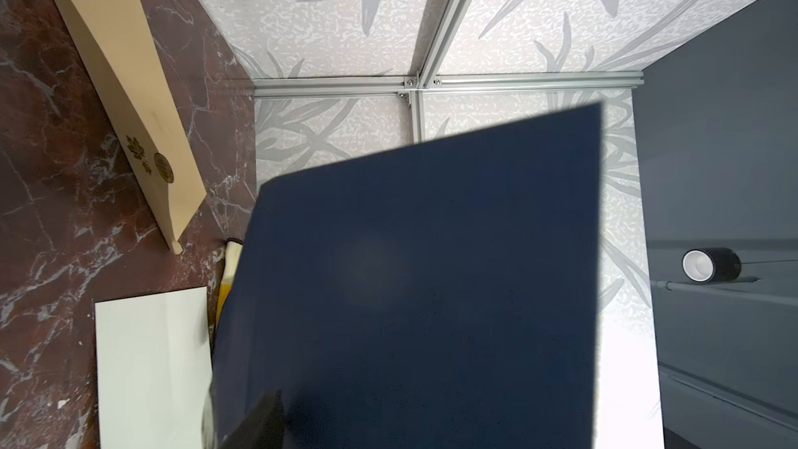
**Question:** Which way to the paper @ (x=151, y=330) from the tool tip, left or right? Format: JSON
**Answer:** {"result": "left"}

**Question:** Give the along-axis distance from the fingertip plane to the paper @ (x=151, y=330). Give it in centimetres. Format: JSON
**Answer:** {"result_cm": 17.4}

